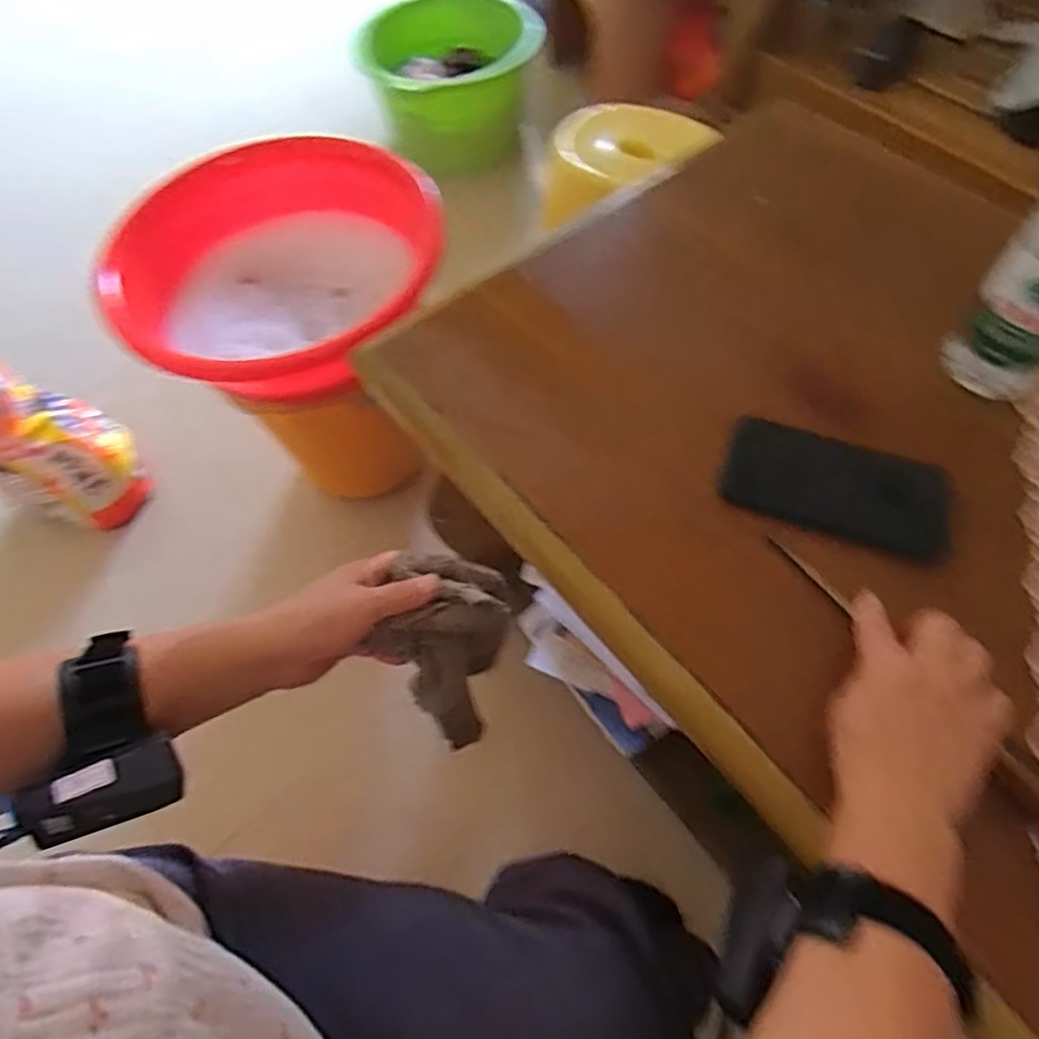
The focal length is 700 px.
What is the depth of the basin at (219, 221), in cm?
80.0
